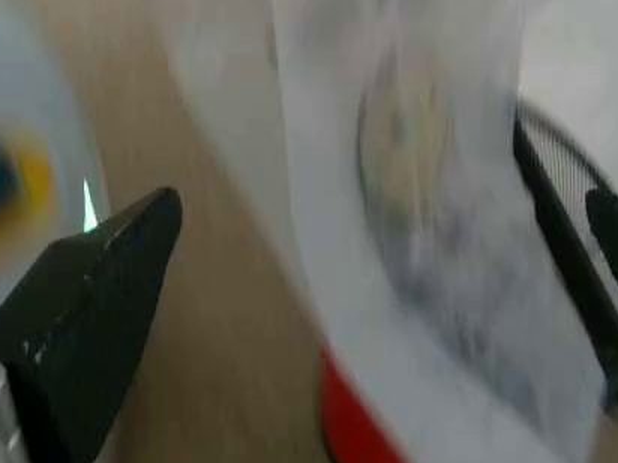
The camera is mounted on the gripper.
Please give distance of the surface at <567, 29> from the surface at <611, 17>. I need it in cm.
7.4 cm
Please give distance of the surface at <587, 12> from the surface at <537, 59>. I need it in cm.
9.6 cm
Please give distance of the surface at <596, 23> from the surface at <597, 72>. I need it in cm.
5.0 cm
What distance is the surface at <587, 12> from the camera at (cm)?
63.0 cm
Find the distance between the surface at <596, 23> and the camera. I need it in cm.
61.5 cm
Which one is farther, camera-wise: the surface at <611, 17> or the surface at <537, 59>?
The surface at <537, 59>
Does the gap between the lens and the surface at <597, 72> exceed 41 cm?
Yes
